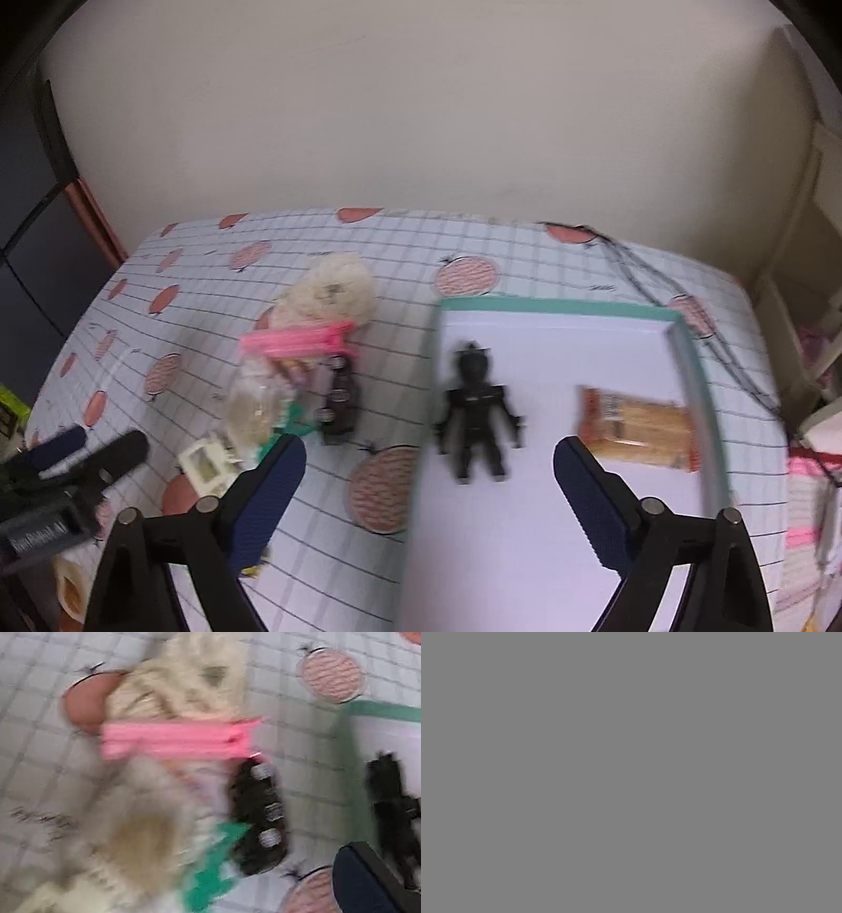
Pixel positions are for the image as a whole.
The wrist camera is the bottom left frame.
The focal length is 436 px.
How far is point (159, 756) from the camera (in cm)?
25.5
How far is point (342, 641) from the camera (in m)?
0.388
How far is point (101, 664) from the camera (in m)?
0.347
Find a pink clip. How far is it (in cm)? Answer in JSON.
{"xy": [178, 740], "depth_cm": 25.9}
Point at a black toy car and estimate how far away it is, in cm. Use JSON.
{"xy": [259, 818], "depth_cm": 23.9}
